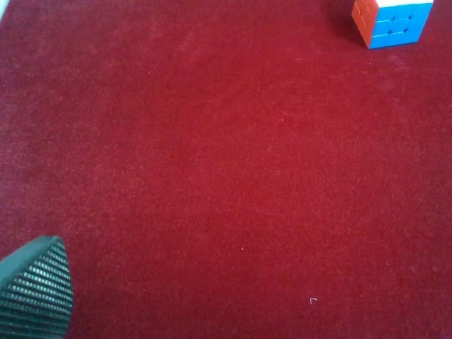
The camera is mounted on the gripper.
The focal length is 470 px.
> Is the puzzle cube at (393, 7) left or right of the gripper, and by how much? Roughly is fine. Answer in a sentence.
Lining my fingers up with the puzzle cube at (393, 7) takes a sideways move of 14 centimetres right.
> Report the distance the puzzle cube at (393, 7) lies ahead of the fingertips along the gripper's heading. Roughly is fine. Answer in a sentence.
Projected onto the approach axis, the distance from the fingertips to the puzzle cube at (393, 7) comes to 37 centimetres.
